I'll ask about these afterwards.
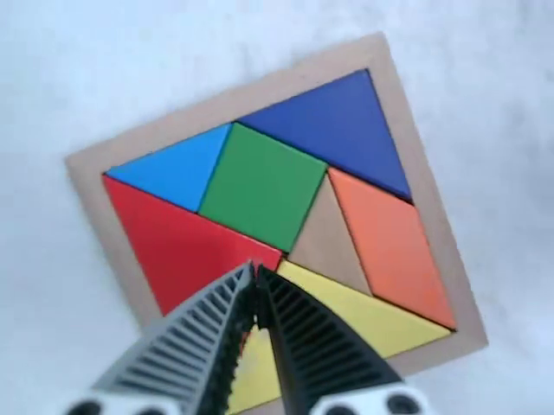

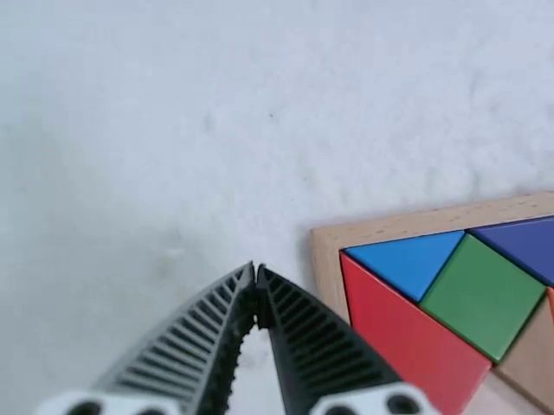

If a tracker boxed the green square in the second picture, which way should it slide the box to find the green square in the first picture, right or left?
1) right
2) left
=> 2) left
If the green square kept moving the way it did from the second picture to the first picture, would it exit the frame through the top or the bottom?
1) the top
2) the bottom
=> 1) the top
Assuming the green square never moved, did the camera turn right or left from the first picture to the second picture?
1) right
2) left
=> 2) left
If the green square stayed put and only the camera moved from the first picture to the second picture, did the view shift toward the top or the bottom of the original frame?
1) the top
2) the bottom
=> 1) the top
